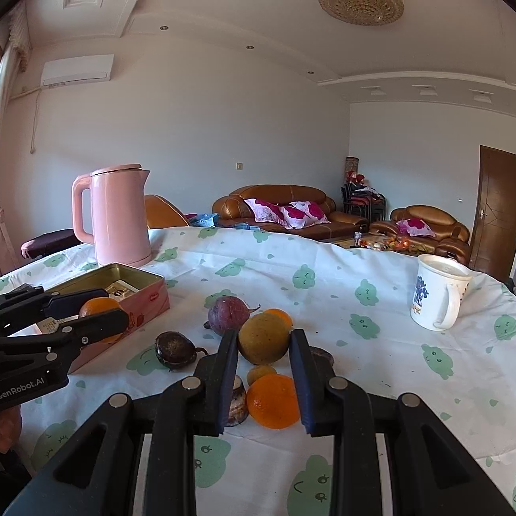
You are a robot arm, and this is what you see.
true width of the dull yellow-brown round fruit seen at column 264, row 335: 0.9 inches
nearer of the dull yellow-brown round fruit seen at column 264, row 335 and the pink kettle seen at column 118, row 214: the dull yellow-brown round fruit
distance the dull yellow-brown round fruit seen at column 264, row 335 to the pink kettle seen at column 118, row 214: 18.8 inches
